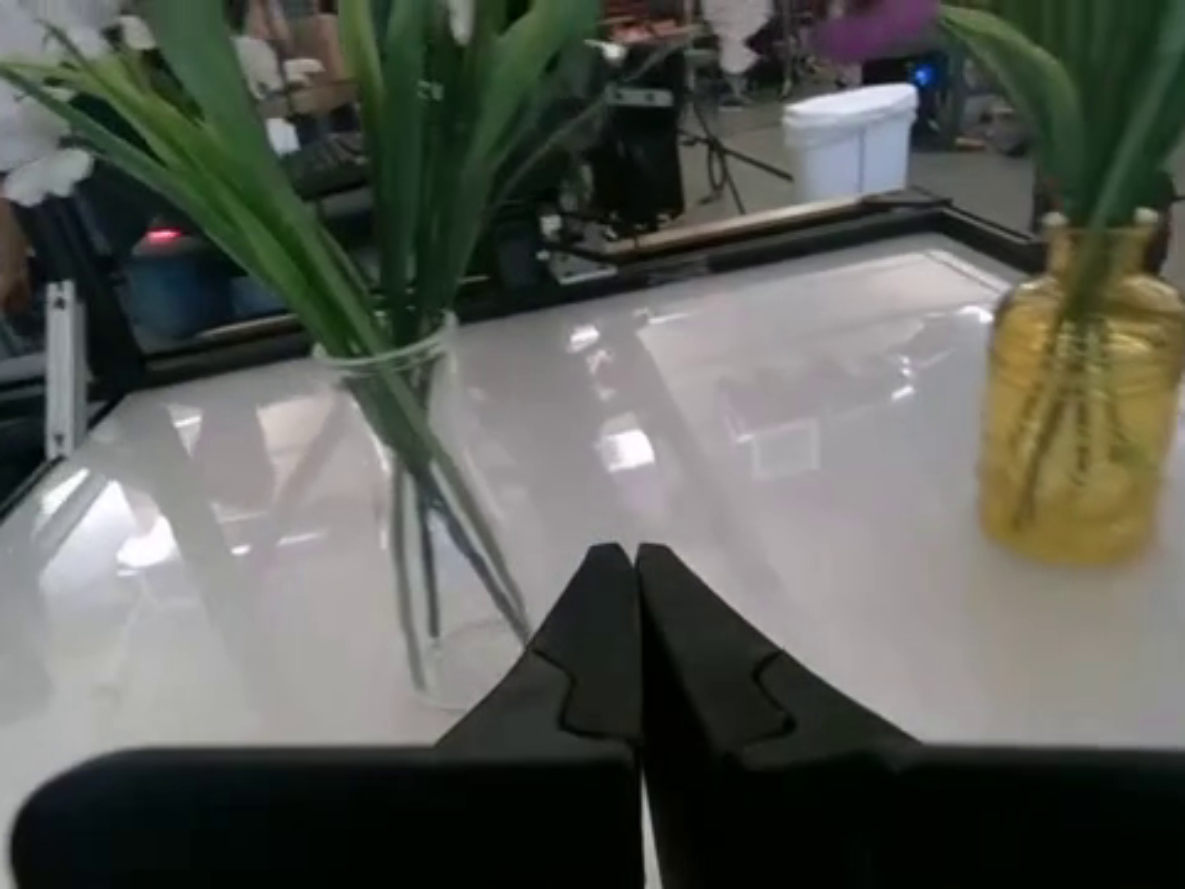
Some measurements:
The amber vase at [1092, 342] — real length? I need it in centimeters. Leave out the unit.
13.1
